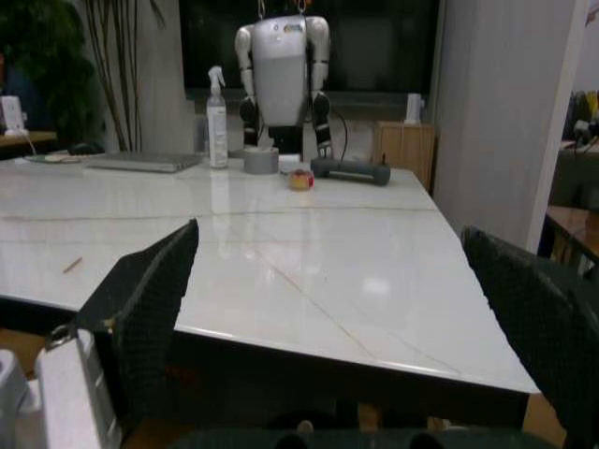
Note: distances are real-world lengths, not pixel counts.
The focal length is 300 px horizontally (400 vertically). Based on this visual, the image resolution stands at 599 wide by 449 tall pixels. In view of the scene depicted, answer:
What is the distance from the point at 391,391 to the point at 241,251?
0.257 meters

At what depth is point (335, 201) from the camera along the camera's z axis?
2.154 ft

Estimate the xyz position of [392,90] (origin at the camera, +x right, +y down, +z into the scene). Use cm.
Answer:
(73.7, -78.3, 232.9)

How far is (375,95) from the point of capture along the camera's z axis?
7.741ft

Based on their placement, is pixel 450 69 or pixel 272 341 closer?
pixel 272 341

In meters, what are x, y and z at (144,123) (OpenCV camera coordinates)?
(-1.497, -0.750, 2.962)

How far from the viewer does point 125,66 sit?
8.989 ft

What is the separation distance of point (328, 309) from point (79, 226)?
0.449 m

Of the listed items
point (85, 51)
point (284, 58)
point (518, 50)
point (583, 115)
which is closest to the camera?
point (518, 50)

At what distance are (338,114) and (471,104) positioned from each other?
1662 mm

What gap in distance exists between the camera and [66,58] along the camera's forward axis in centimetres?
256.4

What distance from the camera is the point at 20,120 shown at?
1727mm

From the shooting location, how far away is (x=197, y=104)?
2787 mm

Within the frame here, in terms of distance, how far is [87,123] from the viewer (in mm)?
3038

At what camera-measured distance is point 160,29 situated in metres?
2.713

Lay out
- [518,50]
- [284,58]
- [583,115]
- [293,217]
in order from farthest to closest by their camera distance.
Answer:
[583,115], [284,58], [518,50], [293,217]

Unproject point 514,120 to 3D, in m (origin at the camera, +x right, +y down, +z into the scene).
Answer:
(0.546, -0.199, 0.754)

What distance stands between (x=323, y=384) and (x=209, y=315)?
0.126 metres

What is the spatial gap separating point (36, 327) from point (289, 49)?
3.067 feet

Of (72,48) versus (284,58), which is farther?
(72,48)

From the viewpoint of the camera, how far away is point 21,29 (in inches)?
94.60

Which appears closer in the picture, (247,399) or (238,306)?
(238,306)

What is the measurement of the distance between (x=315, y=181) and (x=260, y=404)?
0.722m
